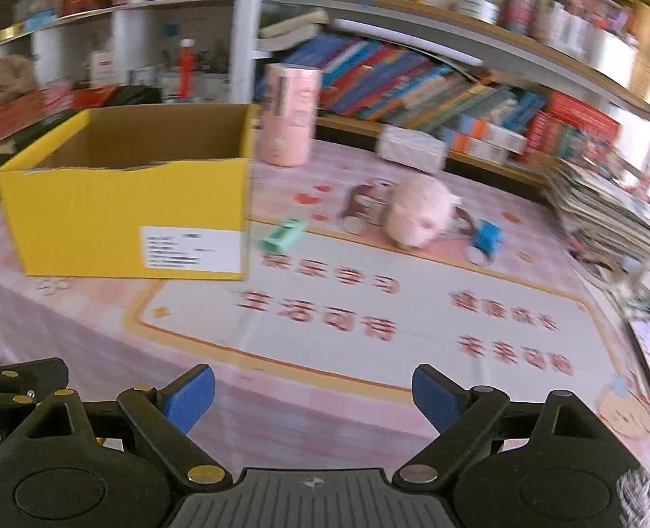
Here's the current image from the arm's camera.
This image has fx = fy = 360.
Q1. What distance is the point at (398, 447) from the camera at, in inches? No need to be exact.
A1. 9 inches.

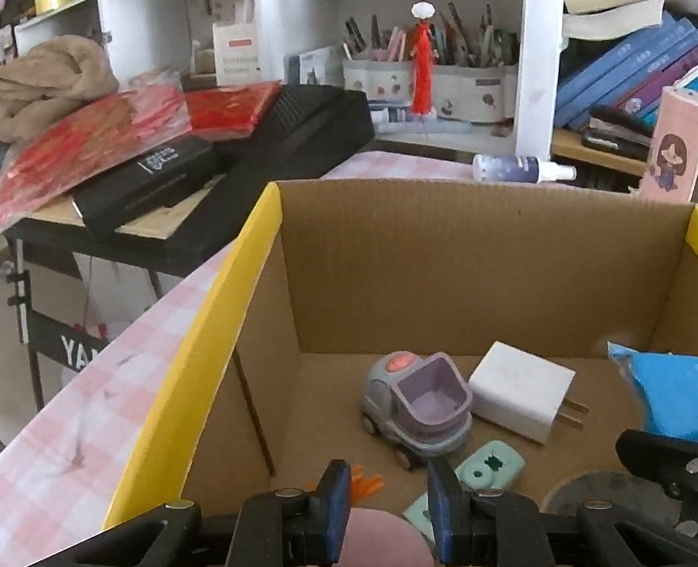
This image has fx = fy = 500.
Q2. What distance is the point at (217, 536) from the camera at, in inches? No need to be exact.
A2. 3 inches.

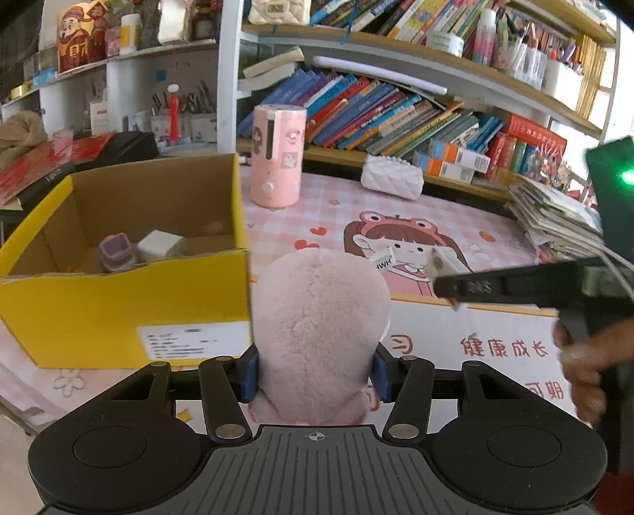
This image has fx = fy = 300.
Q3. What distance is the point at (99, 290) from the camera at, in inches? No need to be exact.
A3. 6 inches.

